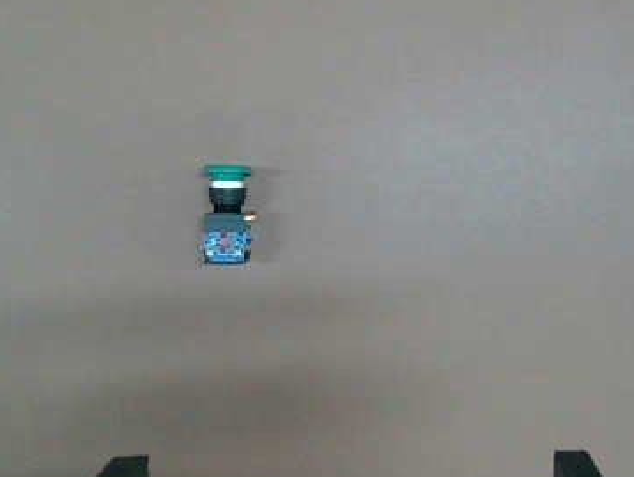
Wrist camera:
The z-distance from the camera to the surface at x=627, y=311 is 55.3 cm.
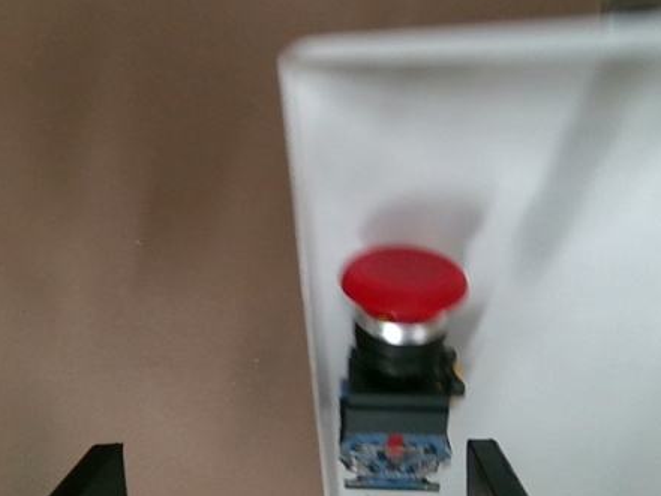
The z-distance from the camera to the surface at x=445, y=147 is 18.2 cm.
